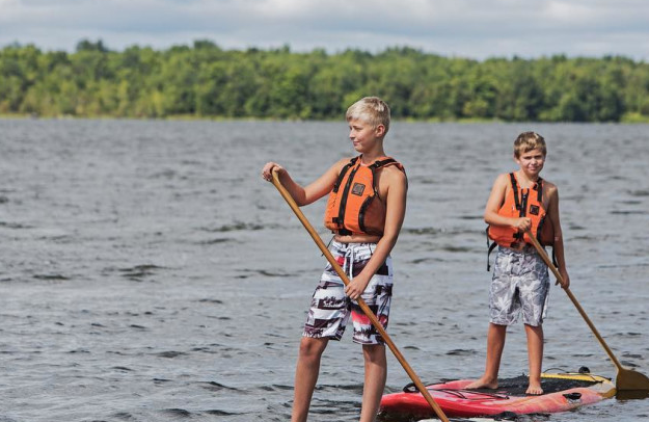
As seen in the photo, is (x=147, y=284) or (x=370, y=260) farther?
(x=147, y=284)

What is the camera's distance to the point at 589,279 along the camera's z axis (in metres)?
35.3

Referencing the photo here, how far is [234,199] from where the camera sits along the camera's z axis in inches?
2678

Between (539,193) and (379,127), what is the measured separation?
447cm

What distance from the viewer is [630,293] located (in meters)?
32.4

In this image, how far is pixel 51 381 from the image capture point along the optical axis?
20747 millimetres

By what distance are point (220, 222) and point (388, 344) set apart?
38.7 meters

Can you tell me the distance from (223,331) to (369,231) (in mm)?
12051

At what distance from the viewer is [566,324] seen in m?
27.8

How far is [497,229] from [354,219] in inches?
184

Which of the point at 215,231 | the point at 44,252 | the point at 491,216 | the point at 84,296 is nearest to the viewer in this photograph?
the point at 491,216

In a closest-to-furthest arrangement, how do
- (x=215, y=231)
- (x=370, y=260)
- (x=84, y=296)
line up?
1. (x=370, y=260)
2. (x=84, y=296)
3. (x=215, y=231)

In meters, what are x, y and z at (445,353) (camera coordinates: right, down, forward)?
(1.27, 1.49, 24.21)

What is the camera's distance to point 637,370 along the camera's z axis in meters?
22.7

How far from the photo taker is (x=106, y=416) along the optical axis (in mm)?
18521

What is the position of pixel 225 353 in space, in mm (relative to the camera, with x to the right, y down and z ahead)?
(-1017, 1473, 23937)

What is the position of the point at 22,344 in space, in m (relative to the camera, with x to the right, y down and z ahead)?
(-3.11, 1.37, 23.90)

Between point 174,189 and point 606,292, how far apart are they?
137 ft

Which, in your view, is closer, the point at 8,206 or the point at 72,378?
the point at 72,378

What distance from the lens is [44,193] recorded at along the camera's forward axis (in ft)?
221

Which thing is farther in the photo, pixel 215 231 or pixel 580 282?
pixel 215 231

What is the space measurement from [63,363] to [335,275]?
8370mm

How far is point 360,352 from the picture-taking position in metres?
24.5
